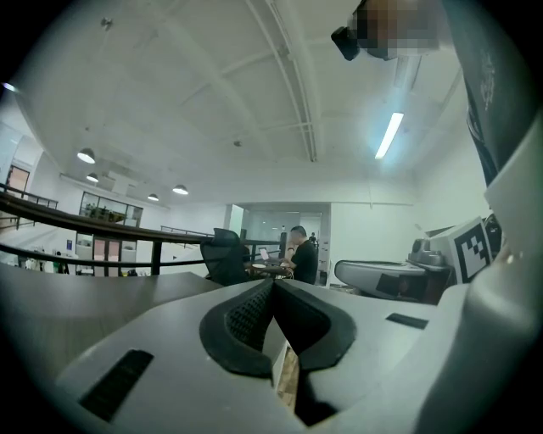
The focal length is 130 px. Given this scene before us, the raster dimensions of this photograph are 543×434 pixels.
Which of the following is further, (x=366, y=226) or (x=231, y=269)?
(x=366, y=226)

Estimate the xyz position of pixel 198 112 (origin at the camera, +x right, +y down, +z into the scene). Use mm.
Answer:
(-1618, -2281, 2118)

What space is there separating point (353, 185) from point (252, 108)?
296.2cm

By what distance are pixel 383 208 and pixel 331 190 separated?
55.78 inches

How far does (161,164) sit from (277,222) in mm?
4817

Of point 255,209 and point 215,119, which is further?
point 255,209

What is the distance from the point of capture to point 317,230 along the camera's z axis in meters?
4.737

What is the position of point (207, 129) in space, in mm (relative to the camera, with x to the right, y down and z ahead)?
(-1599, -2157, 2624)

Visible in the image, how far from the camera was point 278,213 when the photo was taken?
5.038m

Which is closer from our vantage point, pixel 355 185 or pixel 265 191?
pixel 355 185

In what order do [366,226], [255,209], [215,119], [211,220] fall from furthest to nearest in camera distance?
1. [255,209]
2. [211,220]
3. [366,226]
4. [215,119]

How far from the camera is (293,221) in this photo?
191.21 inches

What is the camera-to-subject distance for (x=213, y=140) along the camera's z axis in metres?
3.004

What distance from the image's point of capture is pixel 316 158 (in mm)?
3245

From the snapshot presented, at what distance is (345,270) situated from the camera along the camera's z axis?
134mm

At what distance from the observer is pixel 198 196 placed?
14.899ft

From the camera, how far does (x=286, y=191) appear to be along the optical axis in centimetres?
349.7

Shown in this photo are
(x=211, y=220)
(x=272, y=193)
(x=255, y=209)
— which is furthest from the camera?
(x=255, y=209)

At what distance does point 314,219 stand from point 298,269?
367.8 centimetres

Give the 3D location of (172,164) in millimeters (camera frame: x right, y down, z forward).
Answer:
(-3496, -1807, 3675)

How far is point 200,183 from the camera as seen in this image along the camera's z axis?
4583 mm

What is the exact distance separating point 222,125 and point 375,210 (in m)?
4.234

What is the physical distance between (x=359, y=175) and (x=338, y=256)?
7.144 ft
